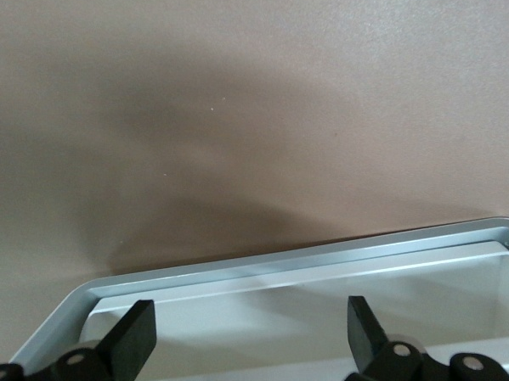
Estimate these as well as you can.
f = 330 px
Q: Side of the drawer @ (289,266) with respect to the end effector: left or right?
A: Right for the drawer @ (289,266).
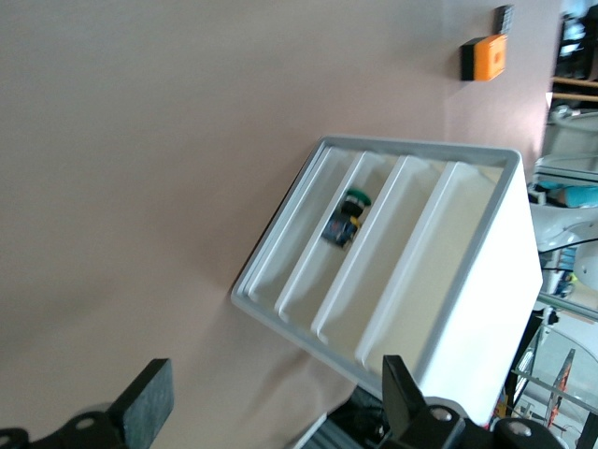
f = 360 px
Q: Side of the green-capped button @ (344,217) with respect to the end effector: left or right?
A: Right for the green-capped button @ (344,217).
